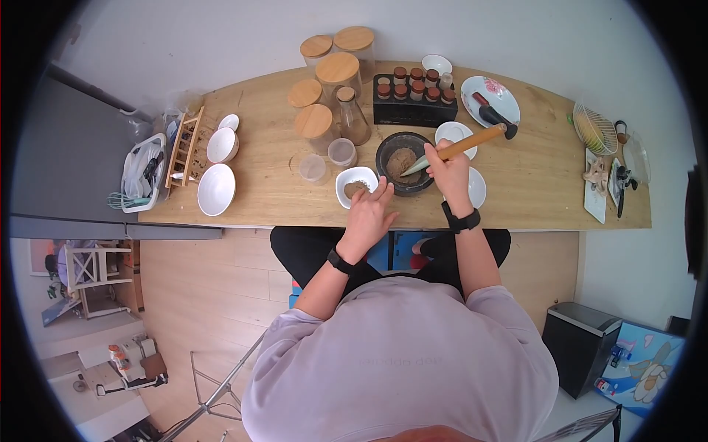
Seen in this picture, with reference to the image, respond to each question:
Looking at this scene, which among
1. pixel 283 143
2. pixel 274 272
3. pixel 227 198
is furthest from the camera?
pixel 274 272

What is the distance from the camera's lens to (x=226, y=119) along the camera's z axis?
0.593 meters

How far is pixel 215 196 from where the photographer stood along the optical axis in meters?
0.536

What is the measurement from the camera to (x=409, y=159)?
1.641 ft

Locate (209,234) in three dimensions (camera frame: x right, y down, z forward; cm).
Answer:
(-99.9, 8.0, 130.2)

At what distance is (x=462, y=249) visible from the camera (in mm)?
387

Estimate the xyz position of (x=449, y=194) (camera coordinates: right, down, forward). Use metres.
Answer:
(0.156, -0.049, 0.362)

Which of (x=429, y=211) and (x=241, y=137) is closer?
(x=429, y=211)

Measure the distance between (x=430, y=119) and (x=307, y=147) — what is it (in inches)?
13.19

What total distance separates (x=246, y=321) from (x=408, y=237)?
4.031ft

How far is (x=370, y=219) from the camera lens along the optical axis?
0.397 meters

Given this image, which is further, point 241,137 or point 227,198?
point 241,137

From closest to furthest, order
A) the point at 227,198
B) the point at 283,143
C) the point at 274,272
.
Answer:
the point at 227,198 < the point at 283,143 < the point at 274,272

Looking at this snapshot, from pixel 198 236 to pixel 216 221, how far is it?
969 mm

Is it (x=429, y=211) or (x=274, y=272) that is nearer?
(x=429, y=211)

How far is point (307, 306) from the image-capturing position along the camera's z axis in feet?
1.315

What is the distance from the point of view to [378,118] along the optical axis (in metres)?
0.547

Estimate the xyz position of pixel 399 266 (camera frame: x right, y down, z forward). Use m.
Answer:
(0.213, 0.217, 1.110)

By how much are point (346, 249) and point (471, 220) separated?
0.731 feet

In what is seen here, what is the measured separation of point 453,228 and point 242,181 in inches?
22.27

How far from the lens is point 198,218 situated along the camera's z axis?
0.598m

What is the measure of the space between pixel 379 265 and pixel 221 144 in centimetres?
86.8

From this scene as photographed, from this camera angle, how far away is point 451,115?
490mm
